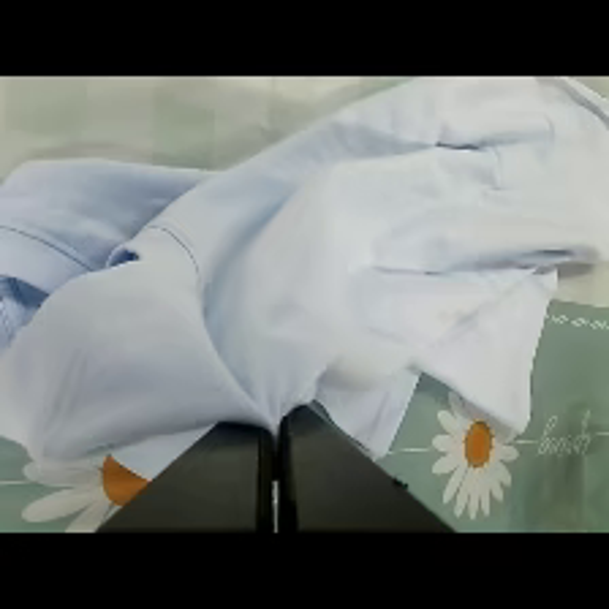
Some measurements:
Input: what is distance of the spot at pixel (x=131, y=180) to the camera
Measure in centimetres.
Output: The camera is 34.1 cm from the spot at pixel (x=131, y=180).
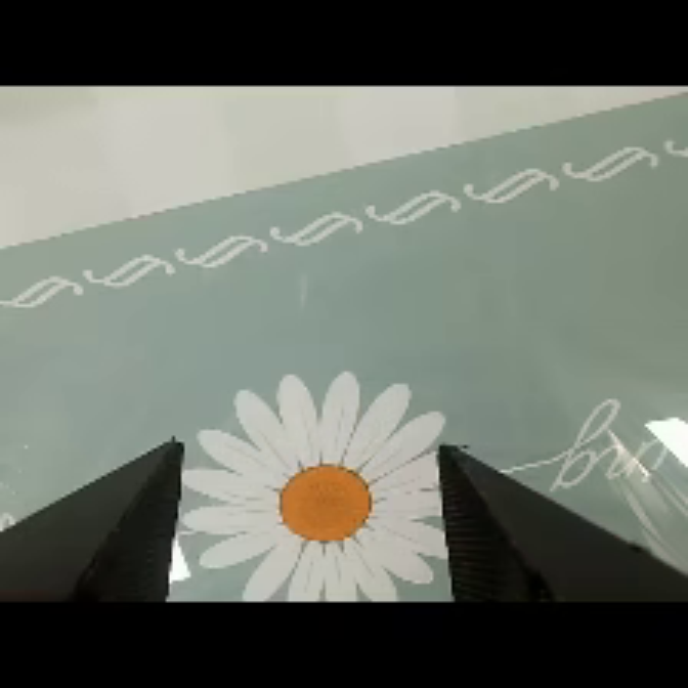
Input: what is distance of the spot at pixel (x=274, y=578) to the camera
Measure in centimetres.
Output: The camera is 31.8 cm from the spot at pixel (x=274, y=578).
